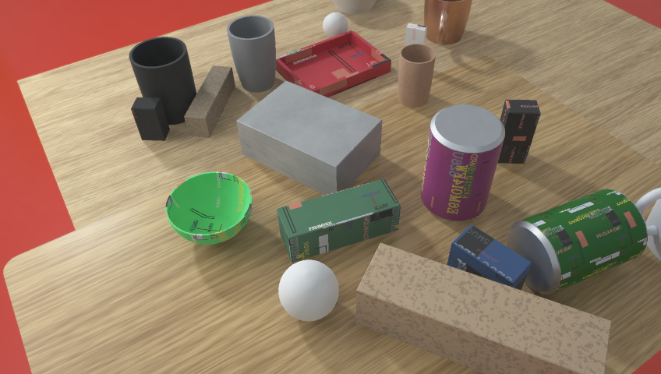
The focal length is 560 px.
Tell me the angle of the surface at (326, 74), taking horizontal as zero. 0°
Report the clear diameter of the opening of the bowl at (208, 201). 8.7 cm
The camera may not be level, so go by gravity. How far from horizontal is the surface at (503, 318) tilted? 0°
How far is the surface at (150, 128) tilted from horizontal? 90°
